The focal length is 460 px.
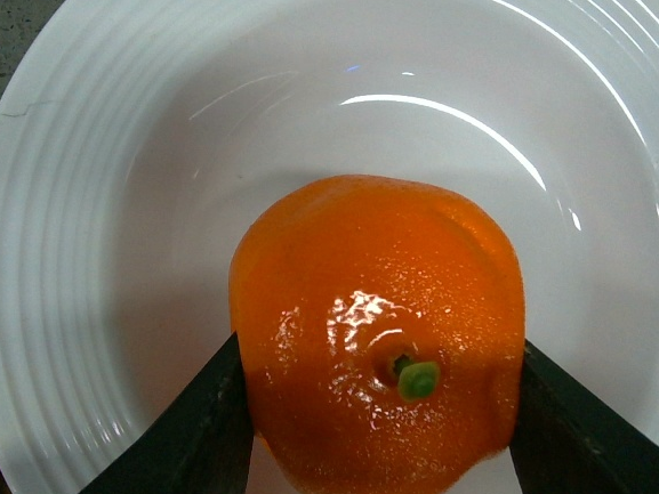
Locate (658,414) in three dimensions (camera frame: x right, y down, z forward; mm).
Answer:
(99, 50, 134)

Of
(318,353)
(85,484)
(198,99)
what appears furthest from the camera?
(198,99)

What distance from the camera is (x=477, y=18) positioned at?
14.1cm

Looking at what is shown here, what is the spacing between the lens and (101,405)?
0.336ft

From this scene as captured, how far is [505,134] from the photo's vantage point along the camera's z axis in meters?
0.155

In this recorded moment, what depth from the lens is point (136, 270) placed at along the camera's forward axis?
4.52 inches

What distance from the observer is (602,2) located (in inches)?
5.55

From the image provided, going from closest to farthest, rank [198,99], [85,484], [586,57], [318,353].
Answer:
[318,353] → [85,484] → [198,99] → [586,57]

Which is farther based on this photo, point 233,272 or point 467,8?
point 467,8

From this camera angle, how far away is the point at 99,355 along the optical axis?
0.342ft

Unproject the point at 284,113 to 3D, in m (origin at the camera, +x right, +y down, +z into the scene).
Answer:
(-0.013, -0.040, 0.139)

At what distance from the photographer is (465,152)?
0.508 feet

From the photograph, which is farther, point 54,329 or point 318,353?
point 54,329

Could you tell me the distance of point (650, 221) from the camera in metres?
0.145

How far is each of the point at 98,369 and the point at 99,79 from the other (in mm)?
69

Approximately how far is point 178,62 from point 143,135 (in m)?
0.021

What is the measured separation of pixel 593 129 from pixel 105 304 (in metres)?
0.154

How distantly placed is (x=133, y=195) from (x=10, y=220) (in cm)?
2.7

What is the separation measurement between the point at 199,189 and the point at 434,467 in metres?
0.093

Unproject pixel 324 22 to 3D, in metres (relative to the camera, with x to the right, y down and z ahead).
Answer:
(-0.001, -0.064, 0.131)

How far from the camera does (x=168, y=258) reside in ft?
0.403
